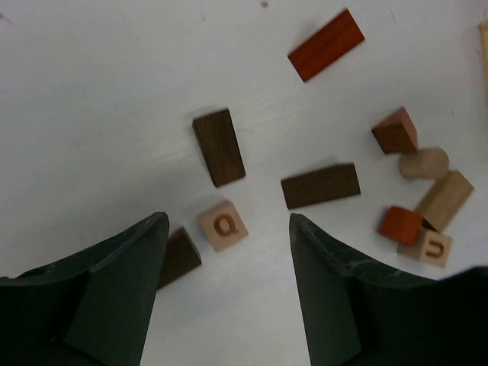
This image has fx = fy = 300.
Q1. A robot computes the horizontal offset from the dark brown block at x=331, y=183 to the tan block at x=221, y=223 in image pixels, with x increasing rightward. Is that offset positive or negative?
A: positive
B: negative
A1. B

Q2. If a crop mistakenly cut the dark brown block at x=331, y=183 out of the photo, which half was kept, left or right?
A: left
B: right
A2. A

